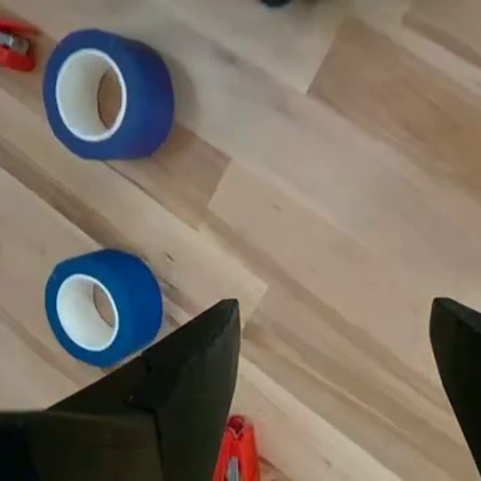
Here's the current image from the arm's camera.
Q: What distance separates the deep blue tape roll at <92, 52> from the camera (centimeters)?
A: 19.9 centimeters.
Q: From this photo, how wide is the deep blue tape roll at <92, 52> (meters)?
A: 0.064 meters.
